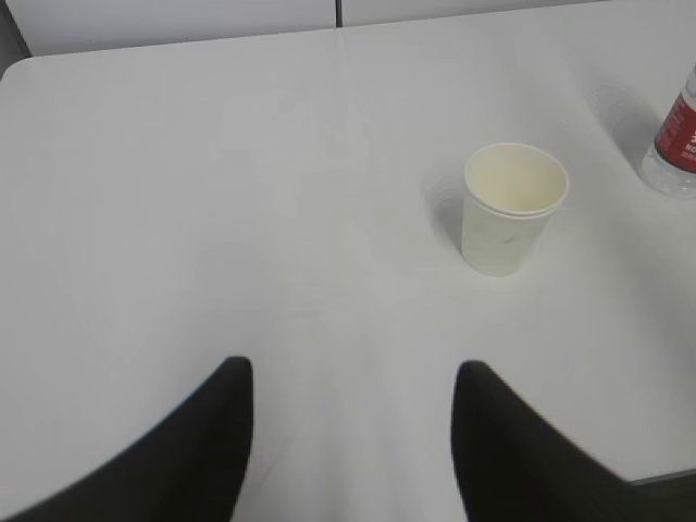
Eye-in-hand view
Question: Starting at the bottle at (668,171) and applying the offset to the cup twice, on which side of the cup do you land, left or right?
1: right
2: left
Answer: 2

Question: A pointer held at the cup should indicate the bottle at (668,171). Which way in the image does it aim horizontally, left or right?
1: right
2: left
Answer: 1

